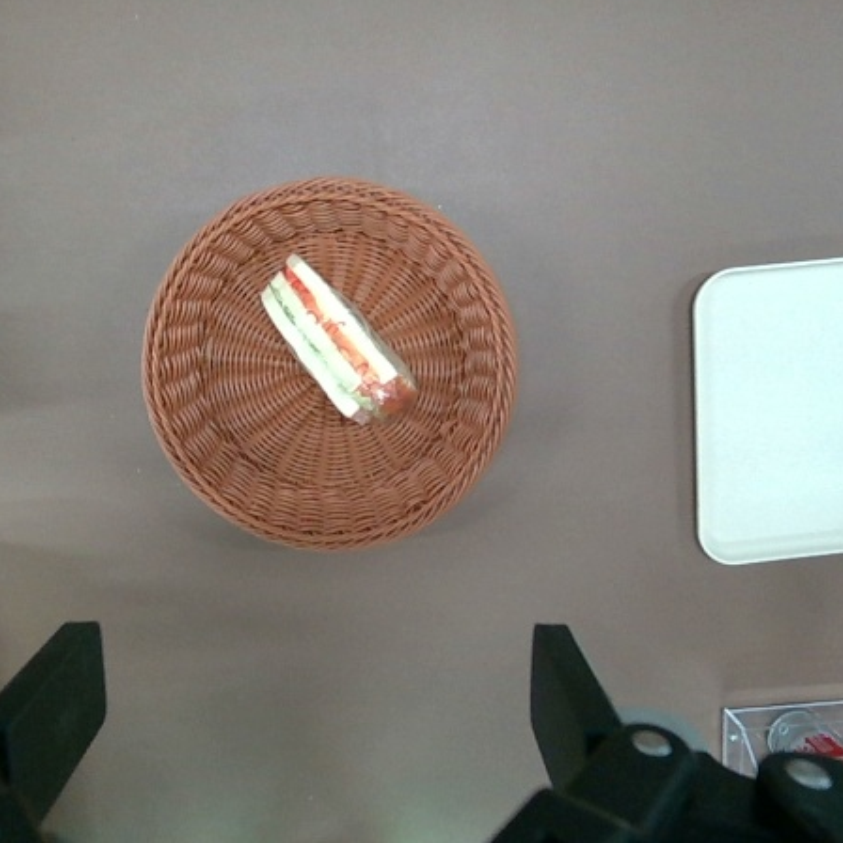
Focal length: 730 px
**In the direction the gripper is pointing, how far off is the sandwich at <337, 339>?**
371 mm

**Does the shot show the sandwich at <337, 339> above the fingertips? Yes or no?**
yes

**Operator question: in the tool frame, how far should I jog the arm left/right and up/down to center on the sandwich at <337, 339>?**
left: 14 mm; up: 36 mm

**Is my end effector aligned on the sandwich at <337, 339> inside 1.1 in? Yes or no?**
no

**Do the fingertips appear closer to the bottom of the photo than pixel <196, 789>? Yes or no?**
no

